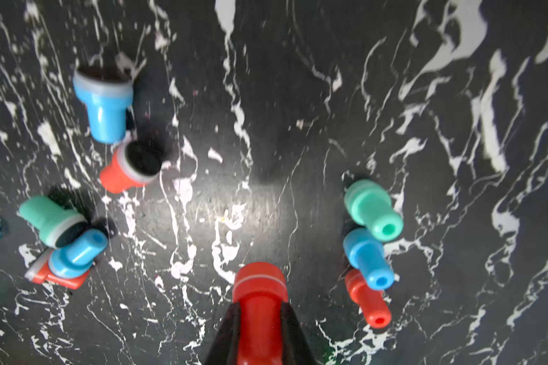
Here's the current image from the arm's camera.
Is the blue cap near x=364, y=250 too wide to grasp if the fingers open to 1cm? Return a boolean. true
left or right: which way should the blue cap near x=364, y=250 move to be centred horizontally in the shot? left
